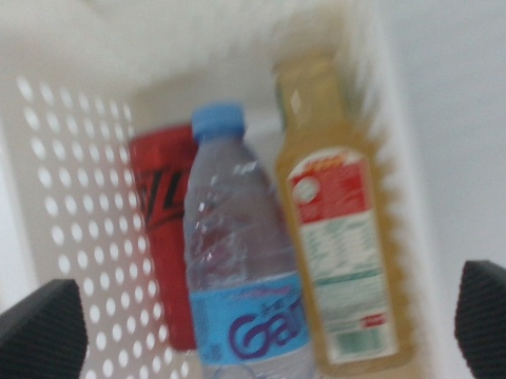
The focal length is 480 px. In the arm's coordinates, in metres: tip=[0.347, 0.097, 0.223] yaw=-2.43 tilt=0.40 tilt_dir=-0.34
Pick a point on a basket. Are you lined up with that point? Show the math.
Basket: pixel (38, 137)
Going straight down, the gripper lands at: (312, 239)
Gap right in the image ~ -0.138 m
Gap up in the image ~ 0.059 m
Image right, in the arm's axes = (cos(yaw), sin(yaw)) = (cos(-2.43), sin(-2.43)) = (-0.757, -0.653)
Image up, in the arm's axes = (-sin(yaw), cos(yaw)) = (0.653, -0.757)
Move = gap right * image right + gap up * image up = -0.138 * (-0.757, -0.653) + 0.059 * (0.653, -0.757) = (0.143, 0.045) m
New position = tip + move = (0.347, 0.097) + (0.143, 0.045) = (0.490, 0.142) m
Length of the move = sqrt(0.143**2 + 0.045**2) = 0.150 m
Lined up (within 0.02 m)? 0.150 >= 0.02, so no
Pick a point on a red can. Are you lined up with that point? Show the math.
Red can: pixel (160, 200)
Going straight down, the gripper lands at: (312, 239)
Gap right in the image ~ -0.101 m
Gap up in the image ~ 0.022 m
Image right, in the arm's axes = (cos(yaw), sin(yaw)) = (cos(-2.43), sin(-2.43)) = (-0.757, -0.653)
Image up, in the arm's axes = (-sin(yaw), cos(yaw)) = (0.653, -0.757)
Move = gap right * image right + gap up * image up = -0.101 * (-0.757, -0.653) + 0.022 * (0.653, -0.757) = (0.091, 0.049) m
New position = tip + move = (0.347, 0.097) + (0.091, 0.049) = (0.438, 0.146) m
Length of the move = sqrt(0.091**2 + 0.049**2) = 0.103 m
Lined up (within 0.02 m)? 0.103 >= 0.02, so no
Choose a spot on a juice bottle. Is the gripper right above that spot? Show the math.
Juice bottle: pixel (338, 247)
Going straight down, the gripper lands at: (312, 239)
Gap right in the image ~ 0.014 m
Gap up in the image ~ -0.004 m
Image right, in the arm's axes = (cos(yaw), sin(yaw)) = (cos(-2.43), sin(-2.43)) = (-0.757, -0.653)
Image up, in the arm's axes = (-sin(yaw), cos(yaw)) = (0.653, -0.757)
Move = gap right * image right + gap up * image up = 0.014 * (-0.757, -0.653) + (-0.004) * (0.653, -0.757) = (-0.013, -0.006) m
New position = tip + move = (0.347, 0.097) + (-0.013, -0.006) = (0.334, 0.091) m
Length of the move = sqrt((-0.013)**2 + (-0.006)**2) = 0.014 m
Lined up (within 0.02 m)? 0.014 < 0.02, so yes
